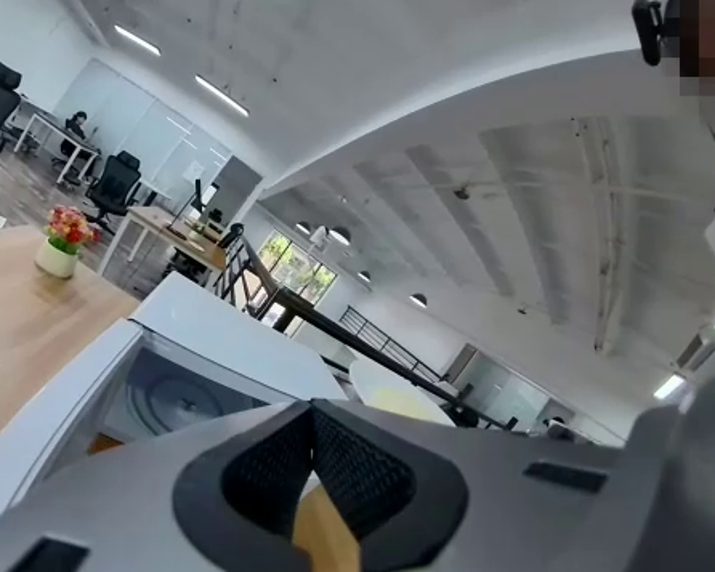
- Which has the larger distance to the camera, the bare turntable at (x=169, y=401) or the point at (x=188, y=135)? Tell me briefly.
- The point at (x=188, y=135) is the more distant one.
- What's the distance from my viewpoint to the point at (x=210, y=61)? No need to be exact. Tell me briefly.
- The point at (x=210, y=61) sits about 9ft away.
- between the point at (x=207, y=252) and the point at (x=340, y=414) which is further from camera
Tell me briefly.
- The point at (x=207, y=252) is farther.
- Depth of the point at (x=196, y=90) from the viewer? No need to be exact. Tell me briefly.
- It's 11ft away.
- What's the range from the camera to the point at (x=379, y=90)? No need to be exact. Tell me briefly.
- Close to 8ft.
- How far is the point at (x=196, y=90) located from the bare turntable at (x=169, y=401)? No need to be exact. Tell me briefly.
- About 19ft, straight-line.
- How far does the point at (x=250, y=154) lie from the point of view of this shot? No need to be exact. Tell me briefly.
- The camera is 14ft from the point at (x=250, y=154).
